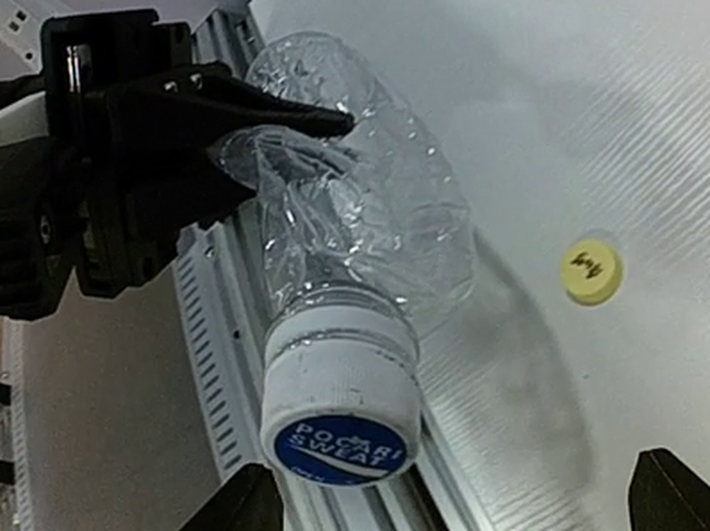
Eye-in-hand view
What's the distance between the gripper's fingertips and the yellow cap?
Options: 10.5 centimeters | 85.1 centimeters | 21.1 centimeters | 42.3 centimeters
21.1 centimeters

